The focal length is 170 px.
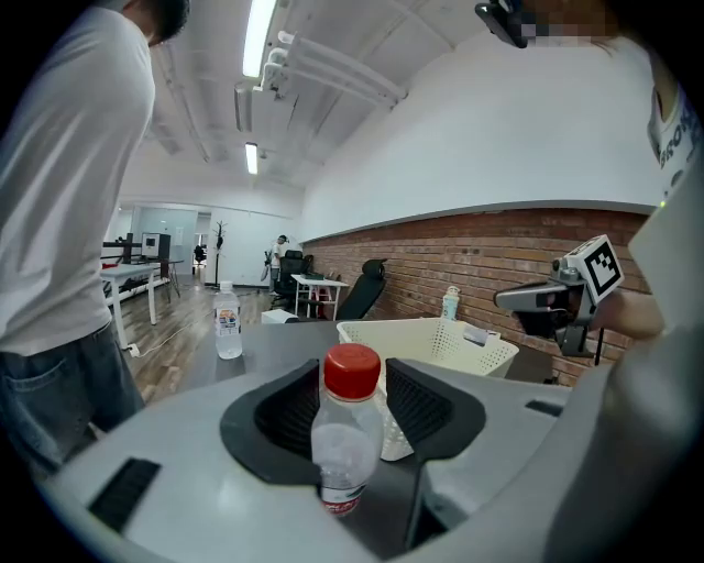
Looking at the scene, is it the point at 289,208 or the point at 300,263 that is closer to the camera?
the point at 300,263

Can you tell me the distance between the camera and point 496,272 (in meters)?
0.734

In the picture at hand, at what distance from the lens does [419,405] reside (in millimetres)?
61

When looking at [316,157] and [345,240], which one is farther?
[316,157]

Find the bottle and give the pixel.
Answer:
[348, 434]

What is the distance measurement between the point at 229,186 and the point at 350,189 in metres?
3.848

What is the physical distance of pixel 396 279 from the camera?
4.625 ft

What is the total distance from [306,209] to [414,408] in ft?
15.245

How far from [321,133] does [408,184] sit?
2.312 meters

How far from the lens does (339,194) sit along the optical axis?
2.290 meters

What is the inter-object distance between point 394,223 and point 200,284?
16.266ft

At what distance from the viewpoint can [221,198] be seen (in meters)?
3.463

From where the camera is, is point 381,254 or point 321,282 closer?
point 381,254

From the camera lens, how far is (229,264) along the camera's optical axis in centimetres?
381.9

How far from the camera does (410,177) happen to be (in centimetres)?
113.2

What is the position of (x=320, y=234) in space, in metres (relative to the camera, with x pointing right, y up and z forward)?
(-0.577, 0.806, 2.876)

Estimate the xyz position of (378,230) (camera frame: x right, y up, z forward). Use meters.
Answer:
(0.267, 0.511, 1.660)

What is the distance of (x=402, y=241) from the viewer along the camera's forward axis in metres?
1.377
